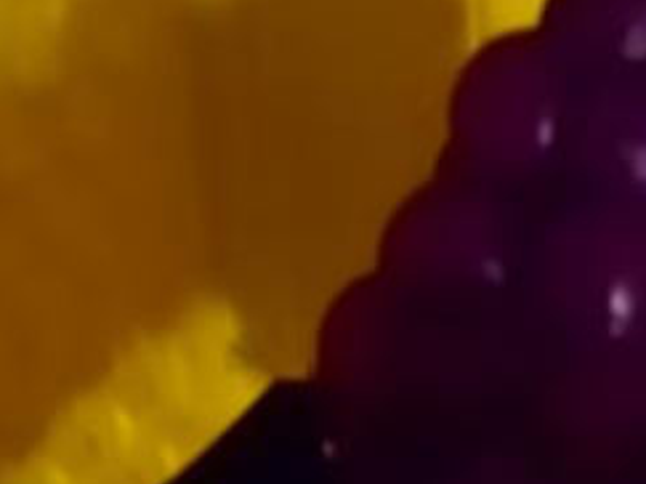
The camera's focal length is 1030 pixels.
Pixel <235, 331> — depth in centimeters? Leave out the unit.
23.0
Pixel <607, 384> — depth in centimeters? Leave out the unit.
10.0
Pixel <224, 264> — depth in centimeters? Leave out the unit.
22.4
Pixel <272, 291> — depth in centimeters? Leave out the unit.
22.7
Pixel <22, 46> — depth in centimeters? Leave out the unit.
16.2
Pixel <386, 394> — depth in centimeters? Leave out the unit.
11.3
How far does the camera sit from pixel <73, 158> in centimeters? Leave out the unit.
17.9
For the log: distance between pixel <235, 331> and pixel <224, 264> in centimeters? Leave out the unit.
1.6
